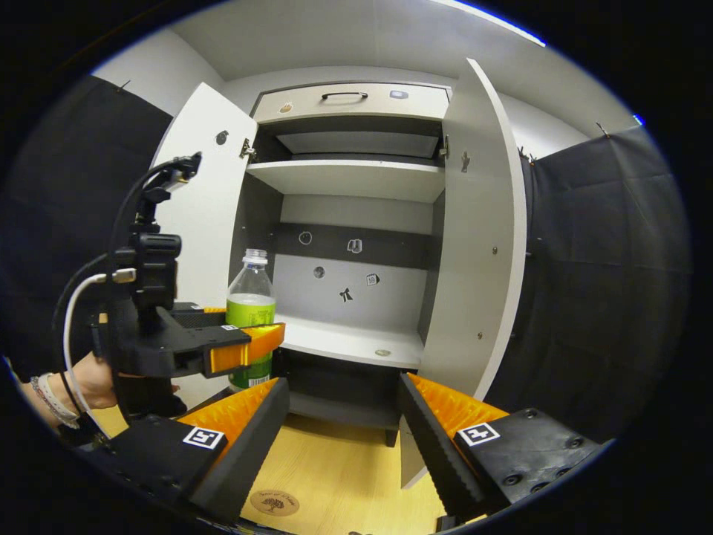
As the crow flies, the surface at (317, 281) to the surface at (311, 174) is 0.366 metres.
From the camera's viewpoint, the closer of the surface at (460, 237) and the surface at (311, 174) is the surface at (460, 237).
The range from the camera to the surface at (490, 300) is 0.215 metres.
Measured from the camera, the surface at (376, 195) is 0.695 metres away.
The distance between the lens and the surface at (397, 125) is 0.504 metres.
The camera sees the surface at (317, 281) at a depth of 0.737 metres.
